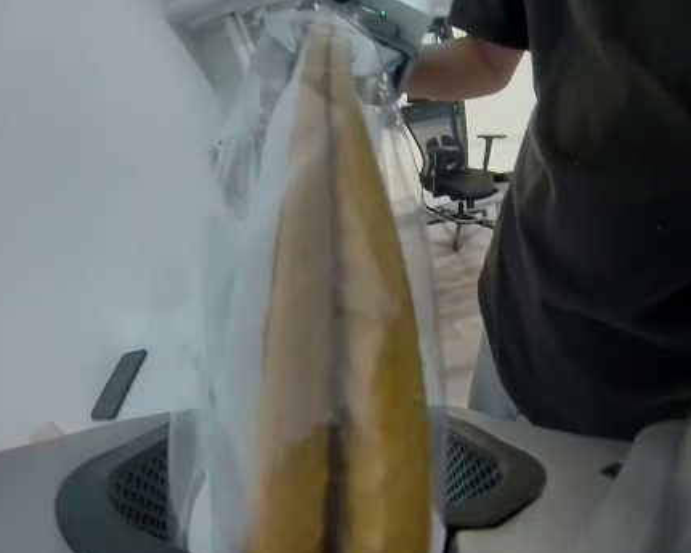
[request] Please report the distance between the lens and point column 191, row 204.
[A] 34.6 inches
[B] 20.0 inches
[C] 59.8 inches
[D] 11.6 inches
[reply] [A] 34.6 inches
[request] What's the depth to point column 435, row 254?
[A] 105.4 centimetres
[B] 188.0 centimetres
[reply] [B] 188.0 centimetres
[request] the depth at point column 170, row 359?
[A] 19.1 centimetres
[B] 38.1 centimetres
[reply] [B] 38.1 centimetres
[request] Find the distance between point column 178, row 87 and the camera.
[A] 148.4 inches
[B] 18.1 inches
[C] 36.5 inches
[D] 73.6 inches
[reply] [C] 36.5 inches
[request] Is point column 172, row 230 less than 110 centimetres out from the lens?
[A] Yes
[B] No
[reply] [A] Yes
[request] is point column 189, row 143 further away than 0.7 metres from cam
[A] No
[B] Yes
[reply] [B] Yes
